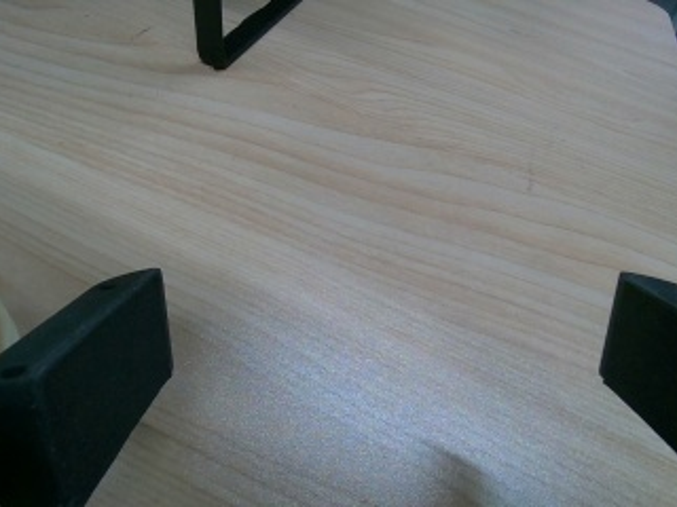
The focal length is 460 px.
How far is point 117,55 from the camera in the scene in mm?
284

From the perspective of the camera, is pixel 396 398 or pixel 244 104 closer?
pixel 396 398

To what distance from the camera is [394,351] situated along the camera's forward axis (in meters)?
0.18

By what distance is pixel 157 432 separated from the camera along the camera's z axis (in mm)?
154

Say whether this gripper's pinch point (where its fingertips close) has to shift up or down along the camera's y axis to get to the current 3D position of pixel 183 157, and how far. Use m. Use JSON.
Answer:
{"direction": "up", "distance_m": 0.056}

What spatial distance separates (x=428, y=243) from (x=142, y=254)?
13.0 cm

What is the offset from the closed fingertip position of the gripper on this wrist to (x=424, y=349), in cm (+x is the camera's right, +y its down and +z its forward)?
(2.4, 3.2, 7.3)

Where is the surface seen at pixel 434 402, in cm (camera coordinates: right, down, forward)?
(3.6, 5.6, 17.2)

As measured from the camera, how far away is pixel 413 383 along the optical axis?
17.6 cm

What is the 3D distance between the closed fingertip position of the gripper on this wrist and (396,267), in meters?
0.10

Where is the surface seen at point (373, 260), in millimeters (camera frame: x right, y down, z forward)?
(16, 3, 212)

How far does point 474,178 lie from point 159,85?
192 mm

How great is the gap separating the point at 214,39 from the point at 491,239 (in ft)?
0.67

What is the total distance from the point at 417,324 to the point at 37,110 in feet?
0.74

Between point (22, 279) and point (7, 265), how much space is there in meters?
0.01

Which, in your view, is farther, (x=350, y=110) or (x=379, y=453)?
(x=350, y=110)

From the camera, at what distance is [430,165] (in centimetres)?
25.7

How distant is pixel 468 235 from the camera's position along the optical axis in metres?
0.23

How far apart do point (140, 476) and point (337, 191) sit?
15.1 cm

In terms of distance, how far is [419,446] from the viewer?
162 mm

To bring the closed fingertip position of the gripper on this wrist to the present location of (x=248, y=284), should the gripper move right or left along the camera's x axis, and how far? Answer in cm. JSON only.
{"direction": "left", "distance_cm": 4.8}

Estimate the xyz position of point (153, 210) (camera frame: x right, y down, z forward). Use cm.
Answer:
(-8.6, -2.0, 21.4)

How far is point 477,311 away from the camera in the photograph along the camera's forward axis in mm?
201

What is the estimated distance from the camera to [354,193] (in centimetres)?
23.8
